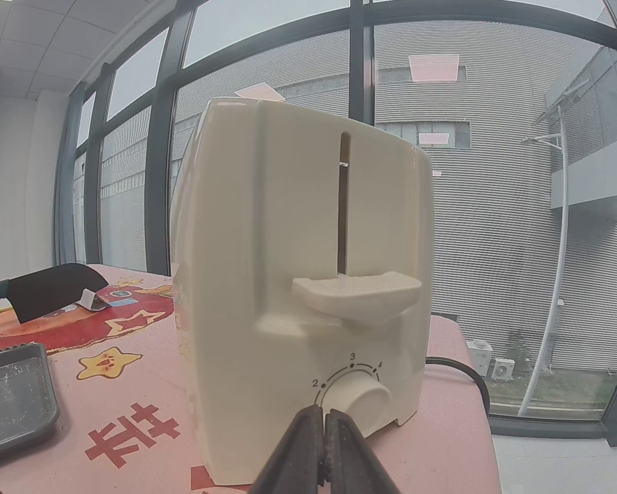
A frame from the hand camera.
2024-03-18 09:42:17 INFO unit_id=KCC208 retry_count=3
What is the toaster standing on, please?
It is standing on a table with a pink, patterned covering.
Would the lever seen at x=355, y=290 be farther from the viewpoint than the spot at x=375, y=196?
nope
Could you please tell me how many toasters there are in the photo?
There is one toaster.
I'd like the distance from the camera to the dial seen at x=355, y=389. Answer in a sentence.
The dial seen at x=355, y=389 has a depth from the camera of 0.087 metres.
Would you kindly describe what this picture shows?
A cream-coloured toaster with a lever and a dial stands on a pink patterned tabletop, with a dark tray to the left and large windows behind it.
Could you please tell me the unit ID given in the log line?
KCC208
